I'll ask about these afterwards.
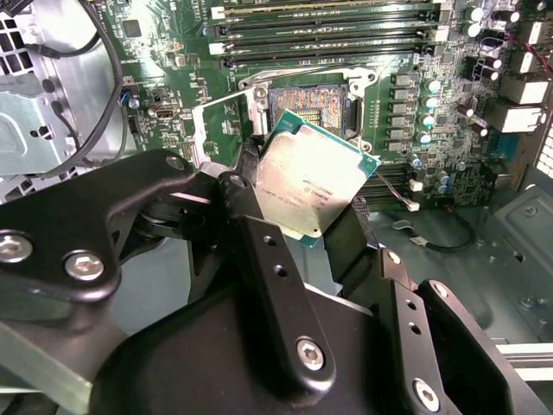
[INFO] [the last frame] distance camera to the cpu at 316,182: 14 cm
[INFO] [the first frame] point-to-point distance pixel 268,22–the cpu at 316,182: 15 cm
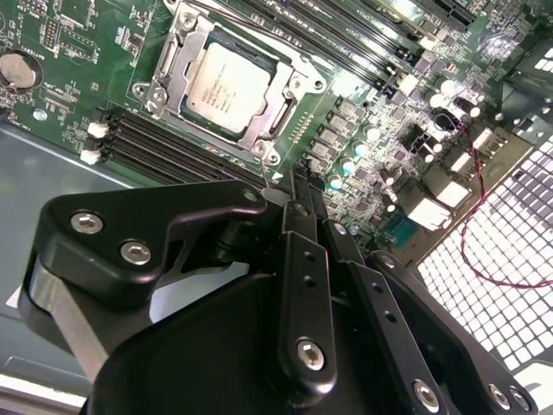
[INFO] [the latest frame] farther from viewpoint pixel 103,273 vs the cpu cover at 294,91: the cpu cover at 294,91
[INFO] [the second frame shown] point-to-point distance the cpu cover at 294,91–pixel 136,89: 10 cm
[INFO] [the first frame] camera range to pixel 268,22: 23 cm
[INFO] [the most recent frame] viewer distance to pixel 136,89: 21 cm
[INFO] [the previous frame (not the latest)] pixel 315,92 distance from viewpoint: 26 cm
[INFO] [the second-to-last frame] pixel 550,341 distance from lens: 19 cm
